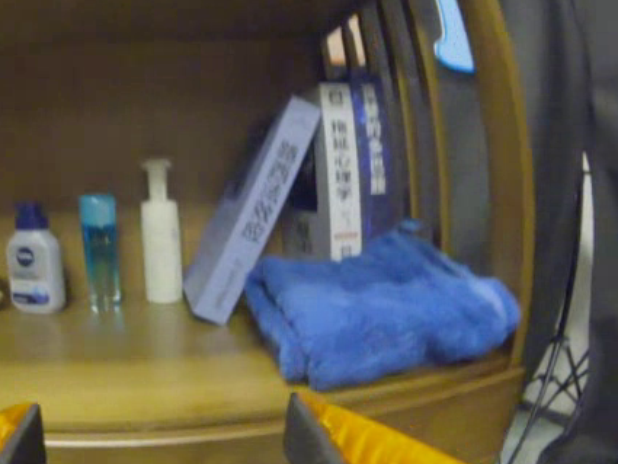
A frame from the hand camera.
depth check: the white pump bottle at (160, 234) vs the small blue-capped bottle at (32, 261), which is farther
The more distant is the white pump bottle.

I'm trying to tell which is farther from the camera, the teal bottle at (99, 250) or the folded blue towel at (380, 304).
The teal bottle is farther.

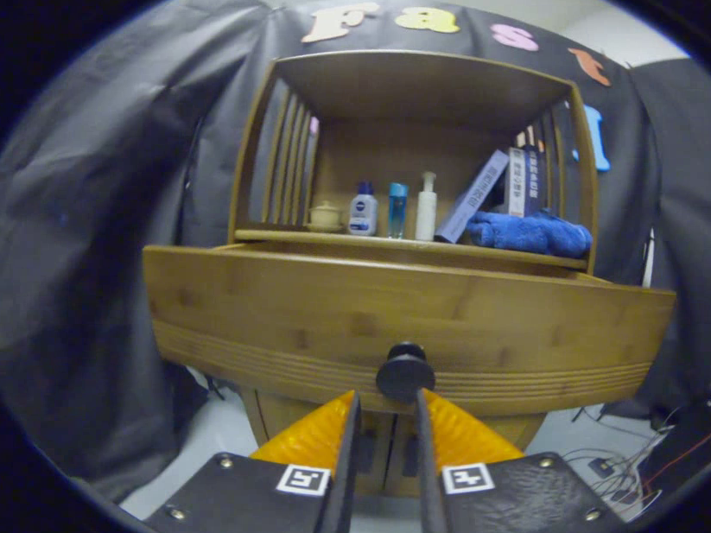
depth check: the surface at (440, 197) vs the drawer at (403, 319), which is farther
The more distant is the surface at (440, 197).

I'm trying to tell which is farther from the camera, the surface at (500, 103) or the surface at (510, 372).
The surface at (500, 103) is farther.

